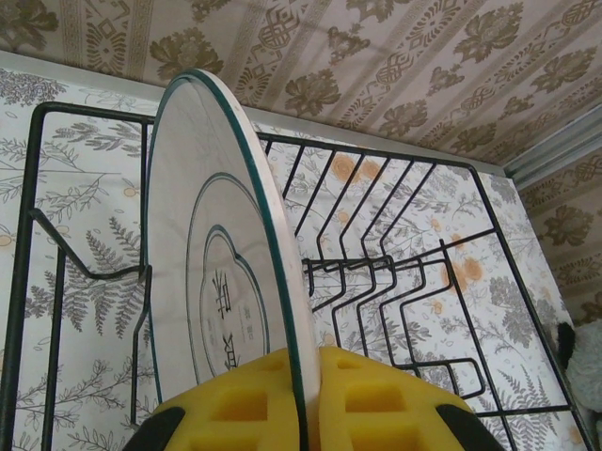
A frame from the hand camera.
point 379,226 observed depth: 41.3 cm
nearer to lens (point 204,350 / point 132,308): point 204,350
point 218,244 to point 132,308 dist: 14.6 cm
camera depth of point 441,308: 40.4 cm
